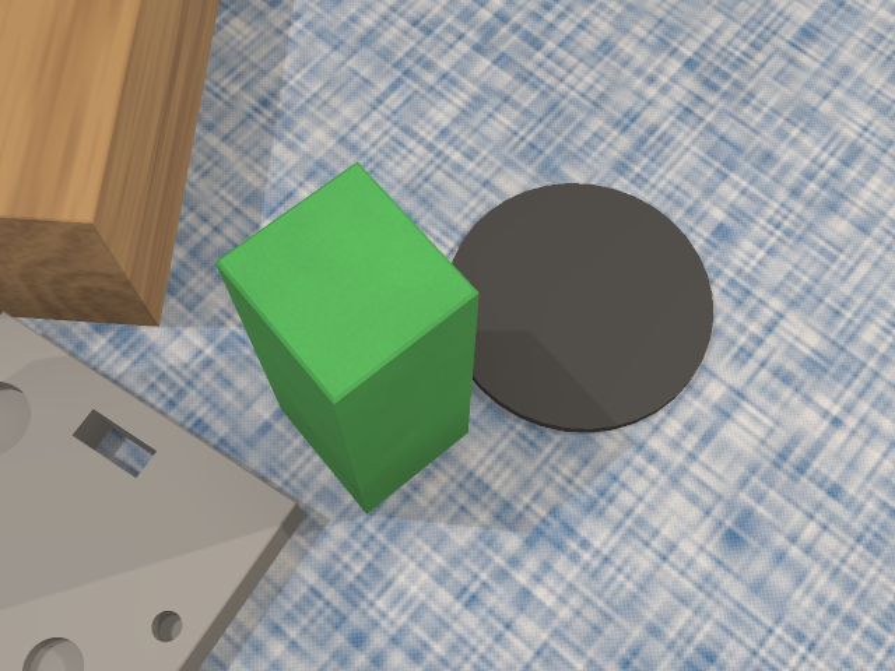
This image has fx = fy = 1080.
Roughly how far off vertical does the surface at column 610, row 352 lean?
~90°

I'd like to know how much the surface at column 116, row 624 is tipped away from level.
~0°

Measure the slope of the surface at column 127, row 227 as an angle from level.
~90°

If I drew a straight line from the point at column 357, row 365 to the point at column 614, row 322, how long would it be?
~14 centimetres

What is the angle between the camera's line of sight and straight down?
~22°

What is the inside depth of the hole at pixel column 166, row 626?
~1 centimetre

